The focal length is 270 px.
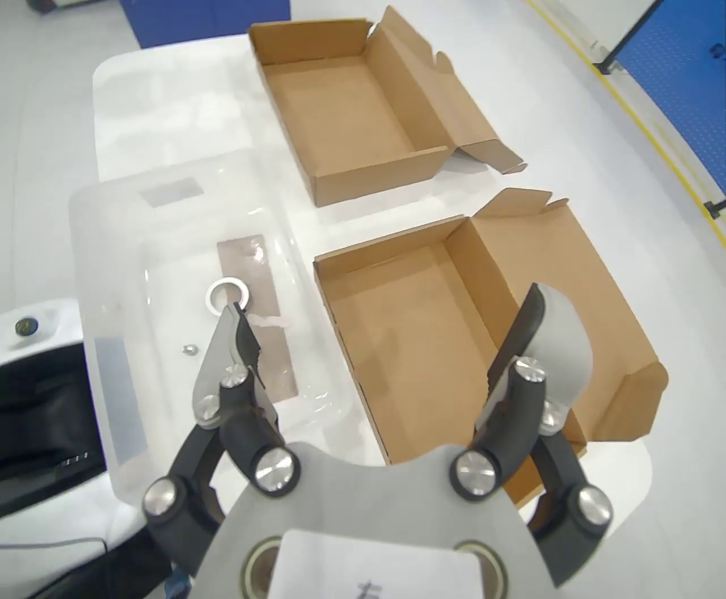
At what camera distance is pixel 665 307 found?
1508mm

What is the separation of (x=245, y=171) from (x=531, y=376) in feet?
1.118

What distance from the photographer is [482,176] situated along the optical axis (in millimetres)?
499

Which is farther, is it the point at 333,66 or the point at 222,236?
the point at 333,66

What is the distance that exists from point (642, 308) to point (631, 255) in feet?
1.065

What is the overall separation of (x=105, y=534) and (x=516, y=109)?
2.652 metres

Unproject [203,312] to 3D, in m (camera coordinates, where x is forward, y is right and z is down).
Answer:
(0.326, -0.210, 0.034)

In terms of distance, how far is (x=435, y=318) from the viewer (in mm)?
385

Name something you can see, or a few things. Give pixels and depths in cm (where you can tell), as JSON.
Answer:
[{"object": "small nut", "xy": [189, 350], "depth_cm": 30.6}, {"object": "pale ring", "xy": [229, 296]}]

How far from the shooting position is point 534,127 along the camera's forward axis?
1.771 m

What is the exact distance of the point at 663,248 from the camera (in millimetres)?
1662

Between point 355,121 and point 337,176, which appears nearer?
point 337,176

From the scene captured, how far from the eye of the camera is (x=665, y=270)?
1.604 m

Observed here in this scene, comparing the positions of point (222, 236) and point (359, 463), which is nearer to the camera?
point (359, 463)

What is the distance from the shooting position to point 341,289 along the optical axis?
0.365 m

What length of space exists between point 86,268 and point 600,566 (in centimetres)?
186.6

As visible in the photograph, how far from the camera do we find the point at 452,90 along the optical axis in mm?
621

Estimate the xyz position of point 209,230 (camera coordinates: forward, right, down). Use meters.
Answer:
(0.356, -0.221, -0.074)
